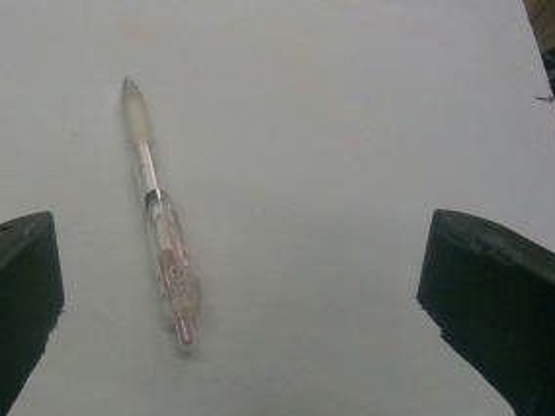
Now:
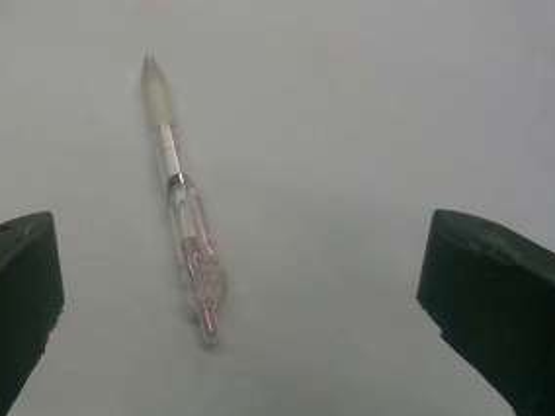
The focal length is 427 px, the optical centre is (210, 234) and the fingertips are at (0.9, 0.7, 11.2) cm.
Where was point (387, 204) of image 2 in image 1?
[360, 213]
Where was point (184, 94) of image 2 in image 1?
[161, 112]
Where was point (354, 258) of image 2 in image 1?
[328, 266]
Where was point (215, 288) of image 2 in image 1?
[191, 298]
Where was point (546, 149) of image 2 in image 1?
[509, 159]
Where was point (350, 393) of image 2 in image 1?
[325, 396]
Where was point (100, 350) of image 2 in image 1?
[80, 360]
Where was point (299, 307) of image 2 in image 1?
[274, 314]
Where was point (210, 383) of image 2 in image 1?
[186, 389]
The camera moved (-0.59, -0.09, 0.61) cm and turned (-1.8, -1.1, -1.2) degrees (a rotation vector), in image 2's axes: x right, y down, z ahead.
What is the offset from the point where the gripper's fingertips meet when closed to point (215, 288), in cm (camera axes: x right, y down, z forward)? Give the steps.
Same point in image 1: (191, 298)
Lens distortion: small
With the camera's turn undone = (191, 298) rotated by (1.8, 1.1, 1.2) degrees = (198, 284)
Parallax in x = 198 - 215 = -17 px
Pixels from centre = 198 - 210 = -12 px
Depth = (focal length × move right - pixels from centre × move ahead) / parallax = (427 × (-0.59) - (-12) × 0.61) / (-17) = (-251.93 - (-7.32)) / (-17) = -244.61 / (-17) = 14.4 cm
Right of the camera = (x - centre x) × depth / focal length = (215 - 210) × 14.4 / 427 = 0.2 cm
Down from the camera = (y - centre y) × depth / focal length = (288 - 234) × 14.4 / 427 = 1.8 cm
Offset = (right, down, depth) - fingertips = (0.2, 1.8, 14.4) - (0.9, 0.7, 11.2) = (-0.7, 1.1, 3.2) cm
Is that point where the fingertips would close? no
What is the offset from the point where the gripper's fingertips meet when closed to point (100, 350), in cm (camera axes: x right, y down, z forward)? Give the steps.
Same point in image 1: (80, 360)
Lens distortion: small
With the camera's turn undone = (80, 360) rotated by (1.8, 1.1, 1.2) degrees = (88, 342)
Parallax in x = 88 - 100 = -12 px
Pixels from centre = 88 - 210 = -122 px
Depth = (focal length × move right - pixels from centre × move ahead) / parallax = (427 × (-0.59) - (-122) × 0.61) / (-12) = (-251.93 - (-74.42)) / (-12) = -177.51 / (-12) = 14.8 cm
Right of the camera = (x - centre x) × depth / focal length = (100 - 210) × 14.8 / 427 = -3.8 cm
Down from the camera = (y - centre y) × depth / focal length = (350 - 234) × 14.8 / 427 = 4.0 cm
Offset = (right, down, depth) - fingertips = (-3.8, 4.0, 14.8) - (0.9, 0.7, 11.2) = (-4.7, 3.3, 3.6) cm
Is that point where the fingertips would close? no
